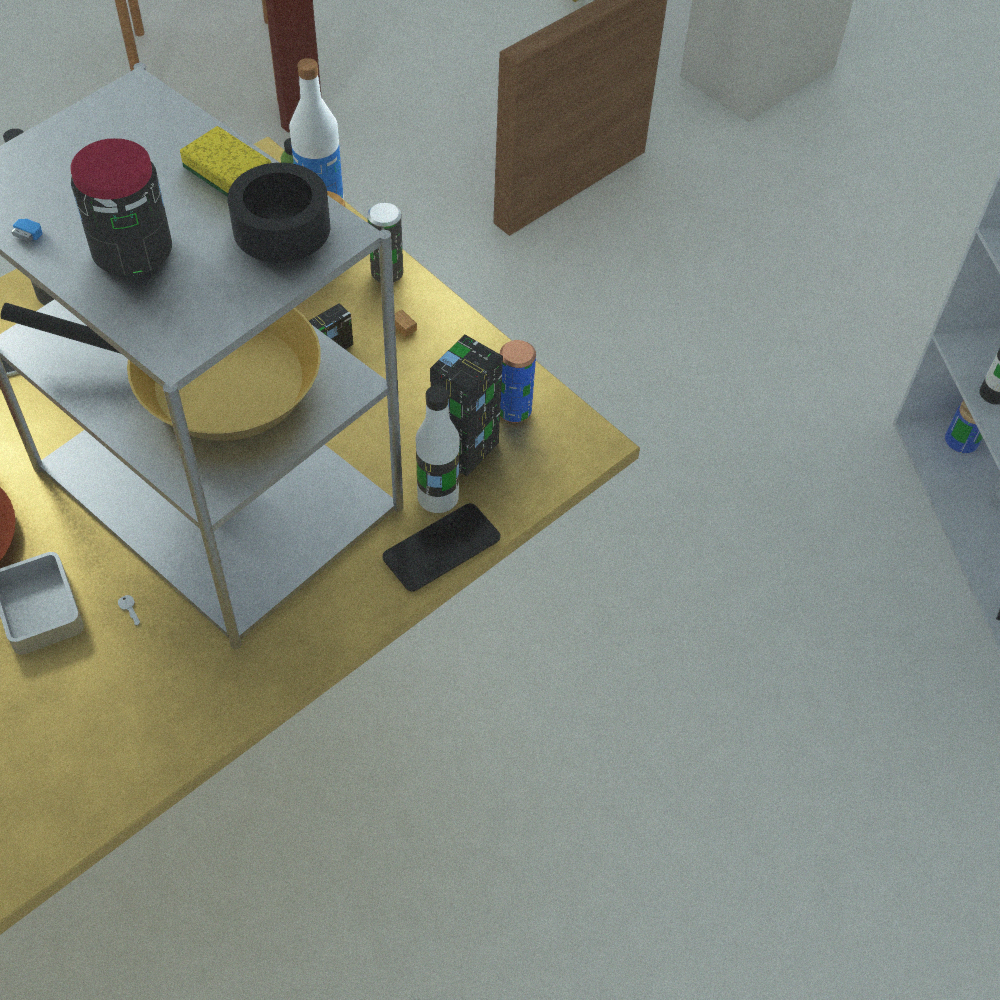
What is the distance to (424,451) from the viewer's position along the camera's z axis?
186.5cm

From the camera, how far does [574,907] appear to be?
2556mm

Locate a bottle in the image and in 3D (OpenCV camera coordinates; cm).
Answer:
(437,455), at (-8.5, -6.1, 186.3)

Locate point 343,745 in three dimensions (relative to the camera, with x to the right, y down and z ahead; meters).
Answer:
(-0.312, 0.490, 2.733)

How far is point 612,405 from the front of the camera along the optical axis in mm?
3266

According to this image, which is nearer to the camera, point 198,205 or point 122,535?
point 198,205

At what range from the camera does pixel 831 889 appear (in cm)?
259.1

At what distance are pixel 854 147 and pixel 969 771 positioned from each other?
188.5 centimetres

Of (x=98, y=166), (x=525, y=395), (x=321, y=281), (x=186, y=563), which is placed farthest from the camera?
(x=525, y=395)

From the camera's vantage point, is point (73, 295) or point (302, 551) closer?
point (73, 295)

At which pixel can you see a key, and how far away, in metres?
(129,607), 1.863 metres

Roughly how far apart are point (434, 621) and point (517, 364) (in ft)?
3.457

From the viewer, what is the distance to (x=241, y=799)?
8.726ft

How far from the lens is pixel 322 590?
1893 mm

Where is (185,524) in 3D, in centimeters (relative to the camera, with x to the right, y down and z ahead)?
(-44.4, 3.5, 193.4)

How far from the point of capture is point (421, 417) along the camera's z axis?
6.812ft

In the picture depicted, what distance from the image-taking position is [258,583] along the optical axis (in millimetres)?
1880

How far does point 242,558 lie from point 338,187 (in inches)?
27.60

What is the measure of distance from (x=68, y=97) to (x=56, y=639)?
98.57 inches
